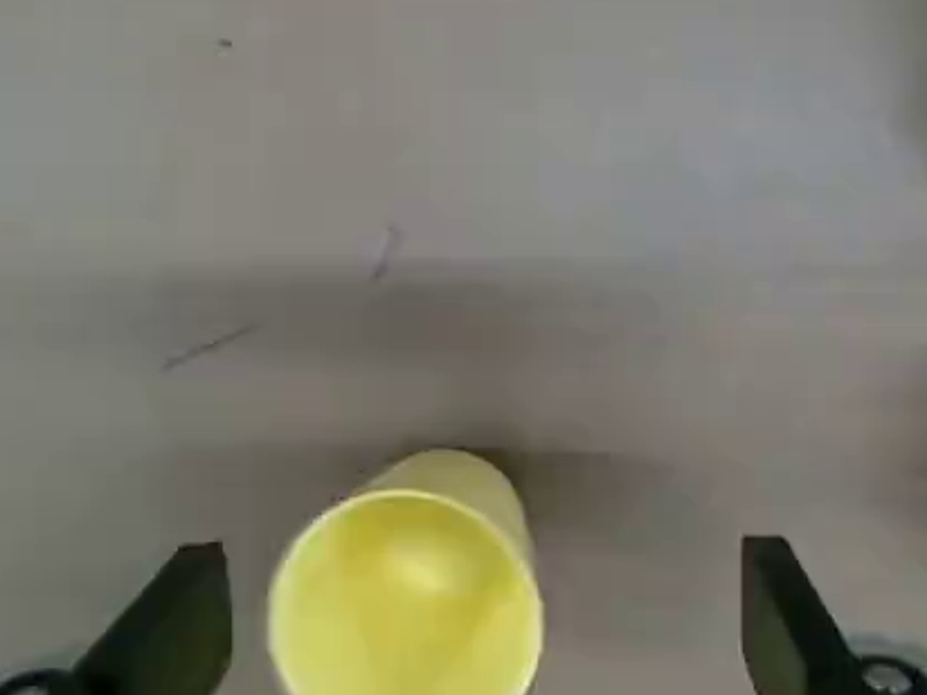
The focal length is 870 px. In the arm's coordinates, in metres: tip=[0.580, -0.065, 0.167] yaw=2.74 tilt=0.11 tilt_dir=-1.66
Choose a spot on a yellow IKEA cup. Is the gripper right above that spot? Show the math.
Yellow IKEA cup: pixel (406, 606)
Where the gripper would land: (534, 383)
Error right in the image ≈ -0.044 m
Error up in the image ≈ -0.074 m
Image right, in the arm's axes = (cos(yaw), sin(yaw)) = (cos(2.74), sin(2.74)) = (-0.920, 0.391)
Image up, in the arm's axes = (-sin(yaw), cos(yaw)) = (-0.391, -0.920)
Move = error right × image right + error up × image up = -0.044 × (-0.920, 0.391) + (-0.074) × (-0.391, -0.920) = (0.069, 0.051) m
Target = tip + move = (0.580, -0.065) + (0.069, 0.051) = (0.649, -0.014) m
Distance to move = √(0.069² + 0.051²) = 0.086 m
Lined up (within 0.02 m)? 0.086 ≥ 0.02, so no
